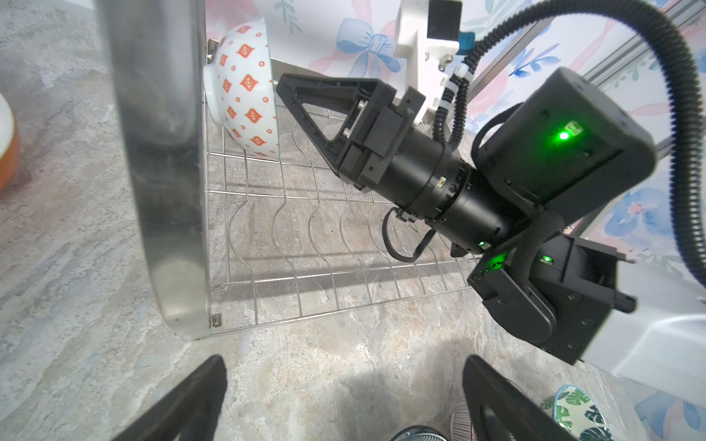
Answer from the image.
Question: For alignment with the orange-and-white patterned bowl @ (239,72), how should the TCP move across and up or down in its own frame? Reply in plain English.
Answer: Move the gripper 8.3 centimetres left and 10.2 centimetres up.

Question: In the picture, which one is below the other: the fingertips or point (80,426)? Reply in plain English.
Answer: In the picture, point (80,426) is below the fingertips.

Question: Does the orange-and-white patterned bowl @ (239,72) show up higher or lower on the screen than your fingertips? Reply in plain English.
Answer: In the picture, the orange-and-white patterned bowl @ (239,72) appears higher than the fingertips.

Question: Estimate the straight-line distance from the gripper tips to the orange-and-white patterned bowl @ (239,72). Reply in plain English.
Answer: 21.1 centimetres away.

